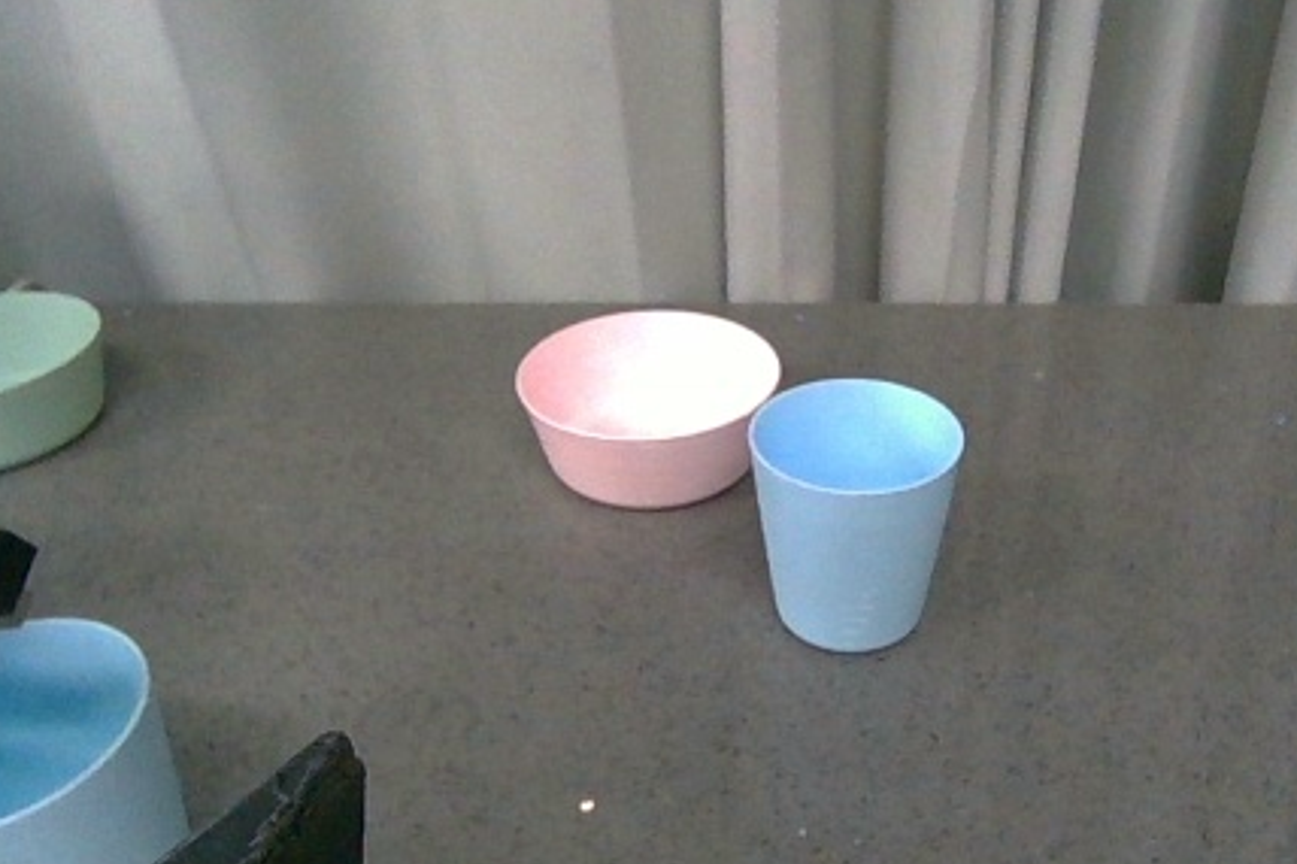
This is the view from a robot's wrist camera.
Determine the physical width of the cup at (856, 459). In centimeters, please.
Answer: 6.6 cm.
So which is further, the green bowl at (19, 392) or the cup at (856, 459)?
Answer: The green bowl.
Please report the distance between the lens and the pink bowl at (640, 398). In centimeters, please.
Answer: 61.0 cm.
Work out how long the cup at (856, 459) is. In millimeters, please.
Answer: 105 mm.
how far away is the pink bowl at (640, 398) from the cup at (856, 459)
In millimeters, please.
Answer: 167 mm.
